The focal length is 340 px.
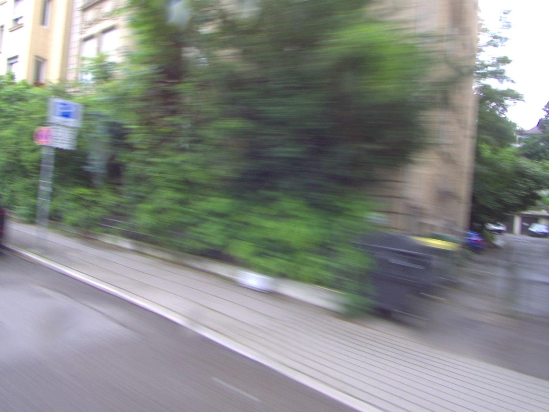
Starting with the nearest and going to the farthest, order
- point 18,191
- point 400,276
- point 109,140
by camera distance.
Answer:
point 400,276, point 109,140, point 18,191

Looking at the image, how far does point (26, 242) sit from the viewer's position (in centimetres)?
845

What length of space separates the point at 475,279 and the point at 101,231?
41.2ft

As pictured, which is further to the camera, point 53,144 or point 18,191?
point 18,191

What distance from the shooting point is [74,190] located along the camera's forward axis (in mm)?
10925

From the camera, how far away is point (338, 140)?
6.33 metres

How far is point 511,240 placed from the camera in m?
36.5

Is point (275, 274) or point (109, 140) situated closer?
point (275, 274)

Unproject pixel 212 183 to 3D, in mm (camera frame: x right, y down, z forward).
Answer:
(-1409, -495, 7700)

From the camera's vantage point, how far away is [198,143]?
9.07 m

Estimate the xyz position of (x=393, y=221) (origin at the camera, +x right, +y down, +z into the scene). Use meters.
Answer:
(3.00, 0.38, 8.68)

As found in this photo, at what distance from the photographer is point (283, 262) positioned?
6259mm

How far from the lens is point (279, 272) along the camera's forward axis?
640cm

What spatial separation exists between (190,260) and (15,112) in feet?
37.0

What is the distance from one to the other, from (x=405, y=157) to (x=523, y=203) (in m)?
28.1

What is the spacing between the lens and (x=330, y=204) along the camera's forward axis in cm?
605

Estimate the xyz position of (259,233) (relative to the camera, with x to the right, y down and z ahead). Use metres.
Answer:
(-0.30, 0.53, 6.76)

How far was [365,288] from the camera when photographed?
5627 millimetres

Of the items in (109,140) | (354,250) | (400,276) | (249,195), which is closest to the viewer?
(400,276)

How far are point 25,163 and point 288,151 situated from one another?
11.8 m

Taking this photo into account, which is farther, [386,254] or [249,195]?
[249,195]

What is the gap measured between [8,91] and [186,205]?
1188 centimetres

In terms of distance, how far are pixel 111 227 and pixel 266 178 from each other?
5947 mm
